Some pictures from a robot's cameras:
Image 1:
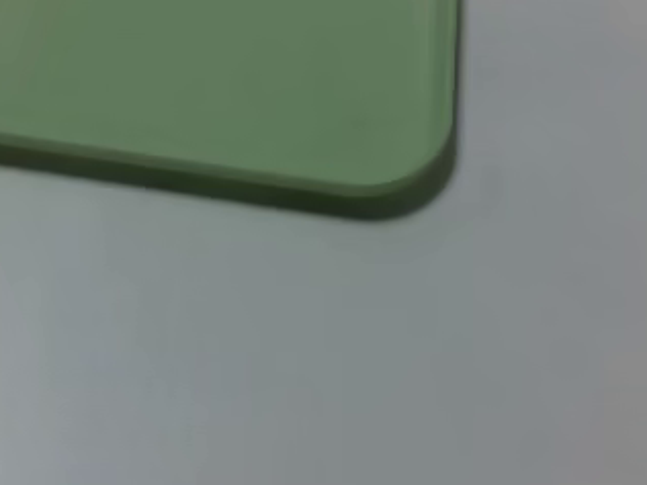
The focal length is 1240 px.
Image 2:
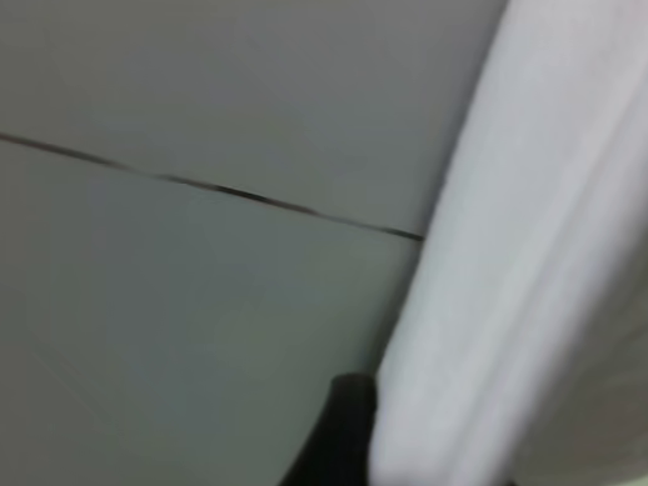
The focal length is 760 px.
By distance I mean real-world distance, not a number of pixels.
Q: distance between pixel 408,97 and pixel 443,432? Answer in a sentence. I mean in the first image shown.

The Euclidean distance from pixel 408,97 to pixel 443,432 measures 115mm.

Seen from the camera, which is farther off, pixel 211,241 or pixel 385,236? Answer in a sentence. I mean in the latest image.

Ranking pixel 211,241 and pixel 385,236 by depth, the farther comes out as pixel 385,236.

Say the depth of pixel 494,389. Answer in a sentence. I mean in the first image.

Pixel 494,389 sits 375mm from the camera.

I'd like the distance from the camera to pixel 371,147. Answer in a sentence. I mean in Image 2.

Seen from the camera, pixel 371,147 lies at a depth of 656mm.

